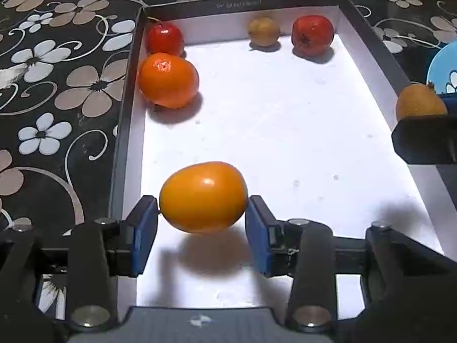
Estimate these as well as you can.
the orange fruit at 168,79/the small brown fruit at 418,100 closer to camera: The small brown fruit.
